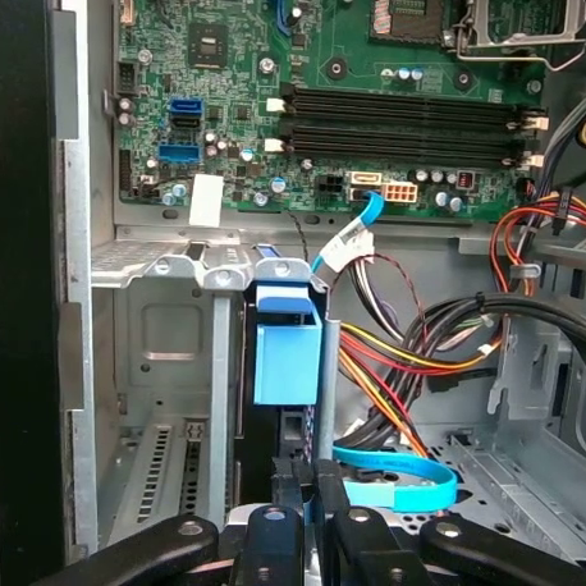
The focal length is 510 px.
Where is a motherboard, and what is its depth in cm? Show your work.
Location: (317, 90)
Opposite edges: (114, 87), (539, 97)
Size in the image = sqrt((539 - 114)^2 + (97 - 87)^2) = 425 px
Actual size ≈ 24.4 cm
Distance from the camera = focal length * actual size / size in the image = 510 * 24.4 / 425 = 29.3 cm
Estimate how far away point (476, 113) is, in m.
0.290
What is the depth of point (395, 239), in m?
0.316
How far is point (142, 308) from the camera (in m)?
0.309
